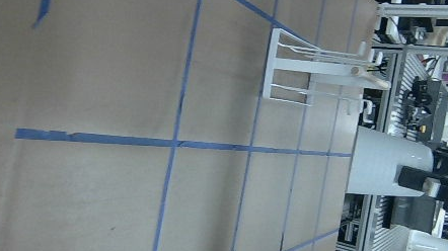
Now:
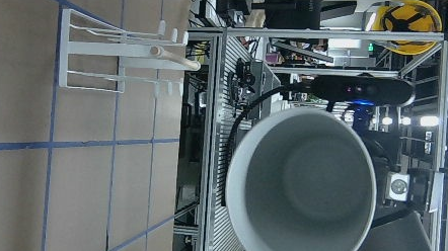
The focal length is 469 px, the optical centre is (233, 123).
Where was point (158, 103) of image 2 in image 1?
[338, 118]
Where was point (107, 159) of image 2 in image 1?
[291, 166]
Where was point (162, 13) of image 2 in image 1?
[351, 31]
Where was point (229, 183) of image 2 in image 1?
moved
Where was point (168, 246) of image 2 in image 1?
out of view
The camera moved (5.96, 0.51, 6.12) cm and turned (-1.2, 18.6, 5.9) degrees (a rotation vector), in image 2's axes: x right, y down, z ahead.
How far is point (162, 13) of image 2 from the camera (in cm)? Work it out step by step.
In image 1: (351, 31)
Lens distortion: small
Without the rotation = (351, 31) rotated by (1.2, -18.6, -5.9) degrees = (186, 19)
Disparity in x = 186 - 162 = 24 px
Pixels from centre = 186 - 233 = -47 px
Depth = (focal length * move right - pixels from centre * move ahead) / disparity = (469 * 5.96 - (-47) * 6.12) / 24 = (2795.24 - (-287.64)) / 24 = 3082.88 / 24 = 128.5 cm
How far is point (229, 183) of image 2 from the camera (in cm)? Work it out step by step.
In image 1: it moved, so can't triangulate
Depth by eye ≈ 34.1 cm
